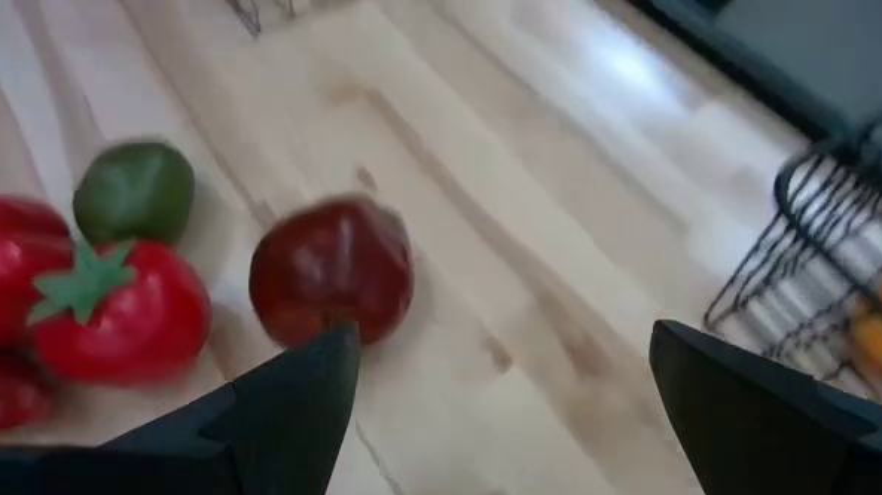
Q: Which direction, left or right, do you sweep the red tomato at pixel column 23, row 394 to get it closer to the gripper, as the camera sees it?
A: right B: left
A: A
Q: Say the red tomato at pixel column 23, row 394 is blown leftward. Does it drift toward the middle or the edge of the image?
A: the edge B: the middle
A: A
